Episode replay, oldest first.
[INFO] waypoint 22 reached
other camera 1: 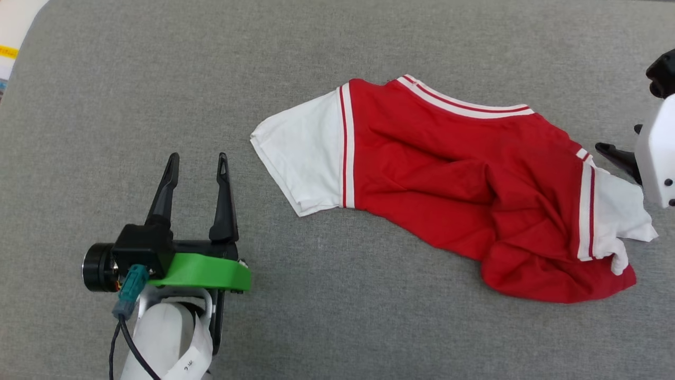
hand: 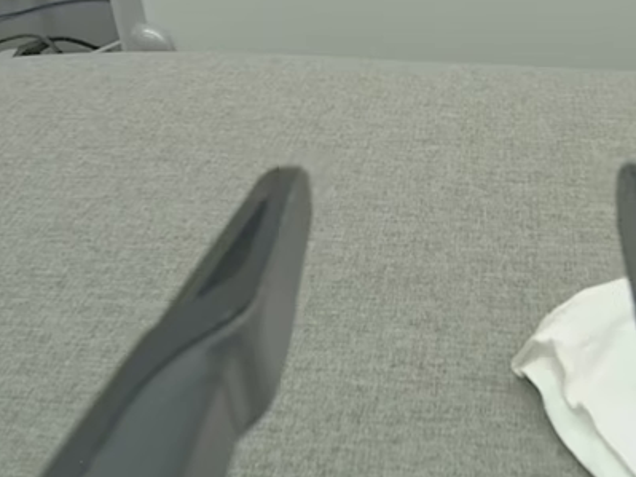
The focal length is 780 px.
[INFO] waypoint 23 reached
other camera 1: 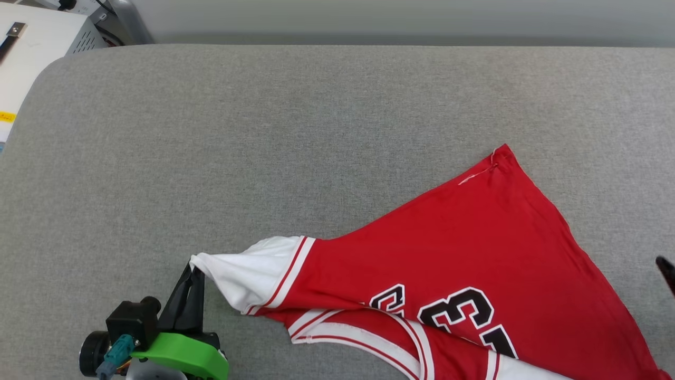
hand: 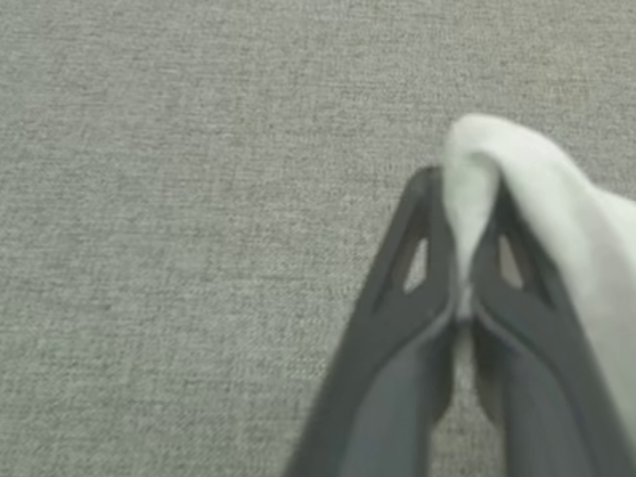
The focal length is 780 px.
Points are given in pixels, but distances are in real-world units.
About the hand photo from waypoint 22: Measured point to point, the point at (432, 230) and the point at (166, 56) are 215 mm apart.
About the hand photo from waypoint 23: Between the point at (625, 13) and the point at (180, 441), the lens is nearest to the point at (180, 441).
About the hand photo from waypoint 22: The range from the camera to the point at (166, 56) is 417 mm.
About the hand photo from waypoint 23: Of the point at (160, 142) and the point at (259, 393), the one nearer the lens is the point at (259, 393).
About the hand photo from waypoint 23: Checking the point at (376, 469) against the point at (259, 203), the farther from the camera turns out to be the point at (259, 203).
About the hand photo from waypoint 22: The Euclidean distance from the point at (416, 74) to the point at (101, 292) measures 181 mm.
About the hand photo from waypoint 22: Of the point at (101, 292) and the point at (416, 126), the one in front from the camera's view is the point at (101, 292).
